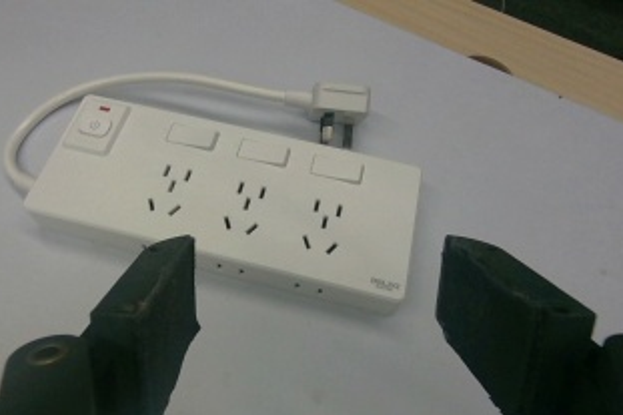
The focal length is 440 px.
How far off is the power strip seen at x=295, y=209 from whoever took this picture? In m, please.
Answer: 0.241 meters.
